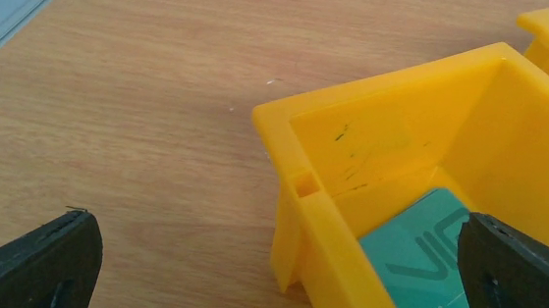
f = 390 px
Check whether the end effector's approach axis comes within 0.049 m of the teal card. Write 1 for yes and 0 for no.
0

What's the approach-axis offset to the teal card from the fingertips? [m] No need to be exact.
About 0.06 m.

